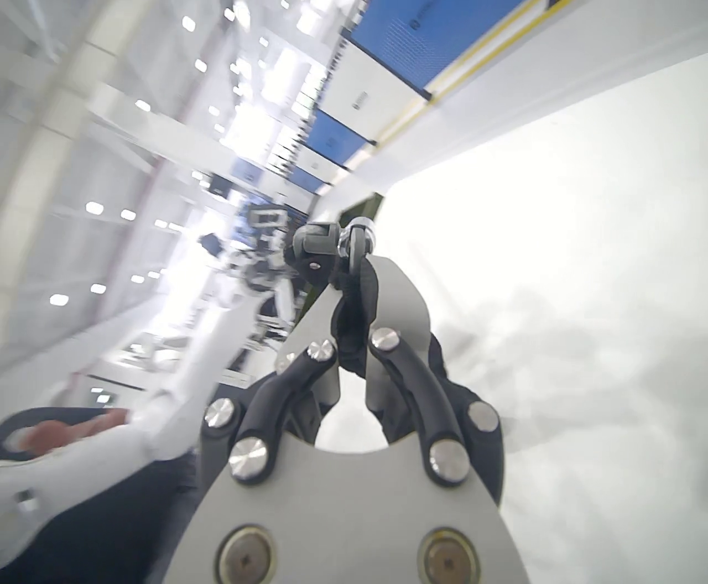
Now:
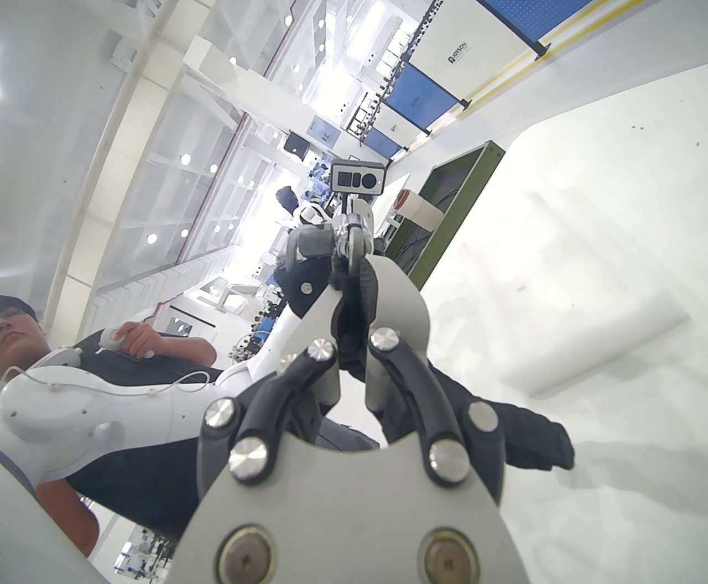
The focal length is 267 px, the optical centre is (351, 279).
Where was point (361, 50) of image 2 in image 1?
[277, 93]
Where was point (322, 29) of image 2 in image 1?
[238, 74]
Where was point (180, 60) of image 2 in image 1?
[83, 107]
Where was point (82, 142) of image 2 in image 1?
out of view
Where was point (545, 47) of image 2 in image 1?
[431, 94]
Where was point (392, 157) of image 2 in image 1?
[318, 191]
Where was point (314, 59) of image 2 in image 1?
[232, 102]
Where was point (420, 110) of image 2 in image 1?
[336, 149]
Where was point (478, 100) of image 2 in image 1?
[386, 140]
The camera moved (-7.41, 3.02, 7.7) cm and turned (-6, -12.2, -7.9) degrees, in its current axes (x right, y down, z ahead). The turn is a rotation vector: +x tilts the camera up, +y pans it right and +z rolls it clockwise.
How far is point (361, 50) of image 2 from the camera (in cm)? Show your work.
In image 1: (277, 93)
Lens distortion: too large to triangulate
Depth ~ 600.2 cm
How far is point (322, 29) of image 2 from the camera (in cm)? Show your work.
In image 1: (238, 74)
Lens distortion: too large to triangulate
Depth ~ 606.2 cm
